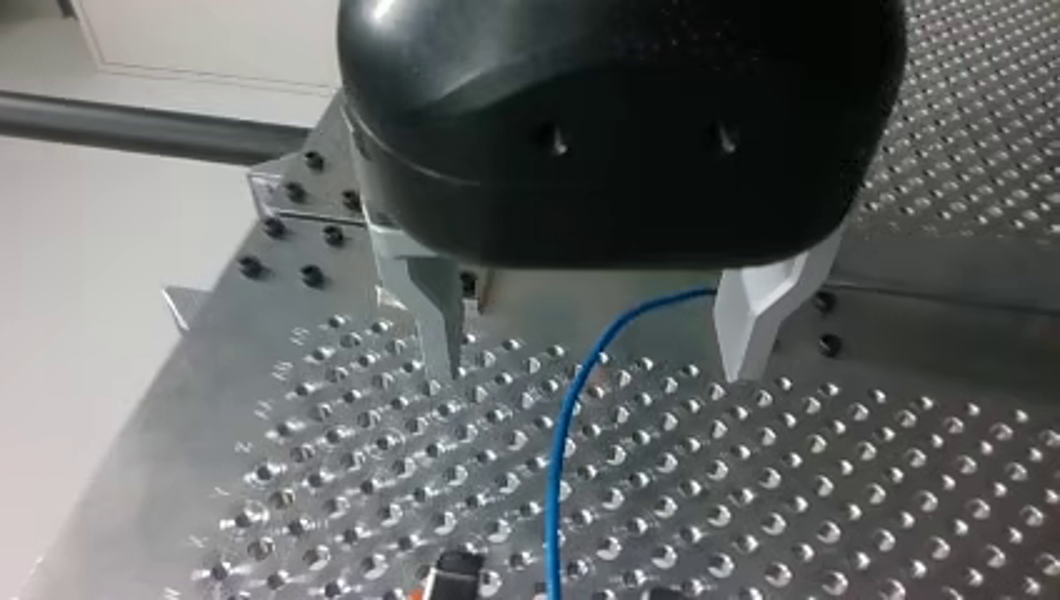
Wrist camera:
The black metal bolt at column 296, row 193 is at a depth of 15.8 in.
